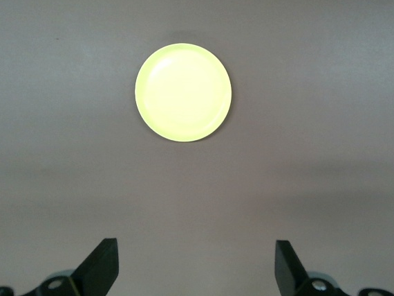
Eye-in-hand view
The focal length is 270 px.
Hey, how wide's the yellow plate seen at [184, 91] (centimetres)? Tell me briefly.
roughly 18.6 centimetres
